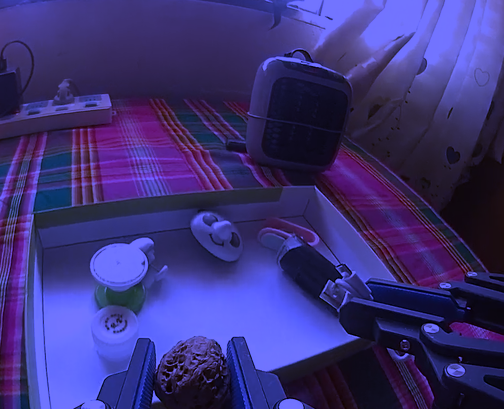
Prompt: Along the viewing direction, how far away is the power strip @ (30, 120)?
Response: approximately 13.6 inches

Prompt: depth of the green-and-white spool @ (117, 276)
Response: approximately 6.3 inches

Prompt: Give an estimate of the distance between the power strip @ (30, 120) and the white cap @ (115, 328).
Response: approximately 13.8 inches

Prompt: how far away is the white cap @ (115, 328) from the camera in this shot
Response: approximately 5.8 inches

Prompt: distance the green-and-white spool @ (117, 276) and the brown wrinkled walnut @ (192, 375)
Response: approximately 3.6 inches

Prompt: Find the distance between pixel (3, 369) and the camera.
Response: approximately 4.7 inches

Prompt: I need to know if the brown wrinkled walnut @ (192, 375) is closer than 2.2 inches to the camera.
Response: nope

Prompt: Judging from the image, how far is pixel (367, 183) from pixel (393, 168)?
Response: approximately 15.4 inches

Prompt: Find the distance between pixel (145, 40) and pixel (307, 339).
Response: approximately 21.4 inches

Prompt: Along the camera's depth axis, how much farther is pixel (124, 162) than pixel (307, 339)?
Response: approximately 4.9 inches

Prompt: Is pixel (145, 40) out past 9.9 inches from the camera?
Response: yep

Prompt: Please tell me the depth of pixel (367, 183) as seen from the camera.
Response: approximately 17.4 inches

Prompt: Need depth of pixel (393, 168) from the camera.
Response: approximately 30.3 inches

